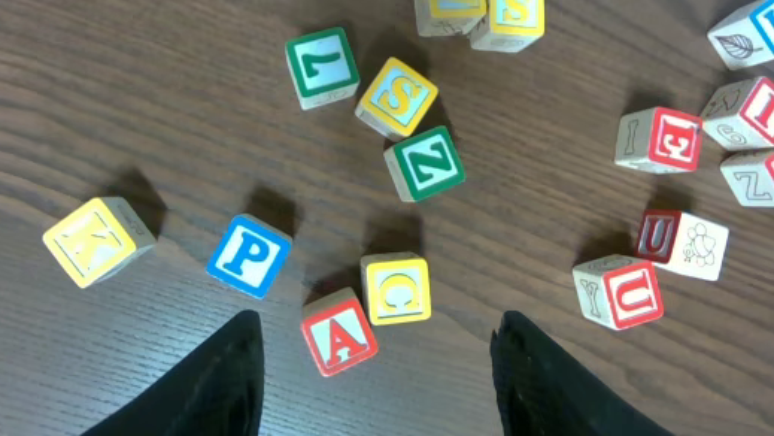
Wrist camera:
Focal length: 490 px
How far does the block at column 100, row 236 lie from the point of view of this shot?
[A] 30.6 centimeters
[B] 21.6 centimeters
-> B
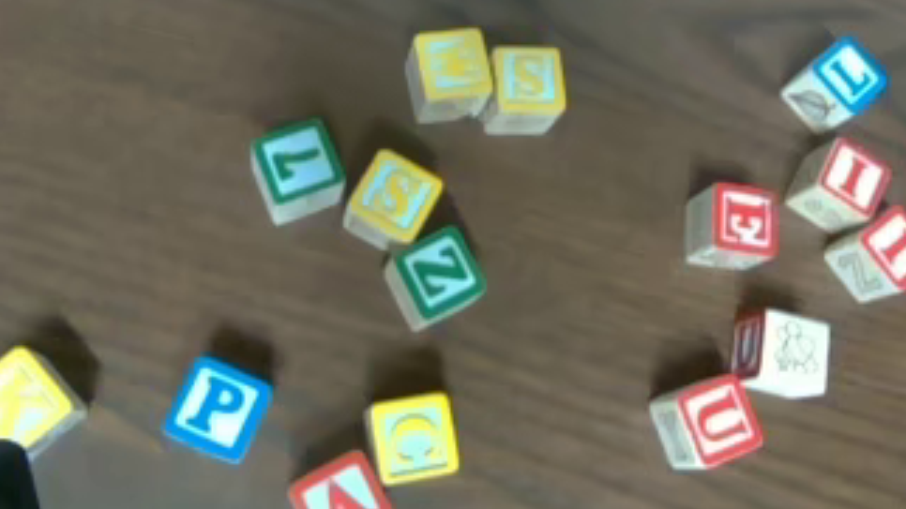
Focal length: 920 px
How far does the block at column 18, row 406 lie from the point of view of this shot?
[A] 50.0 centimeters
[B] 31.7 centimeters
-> B
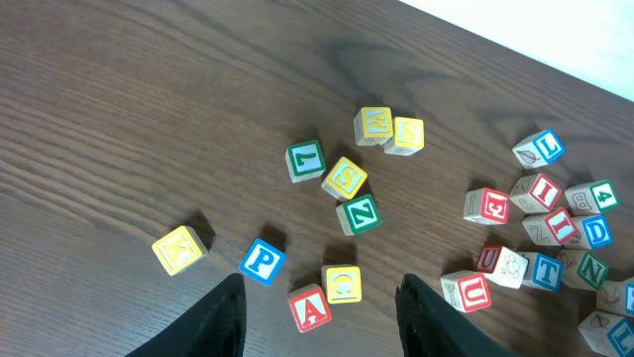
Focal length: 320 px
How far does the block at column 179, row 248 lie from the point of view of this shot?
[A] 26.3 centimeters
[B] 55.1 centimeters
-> A
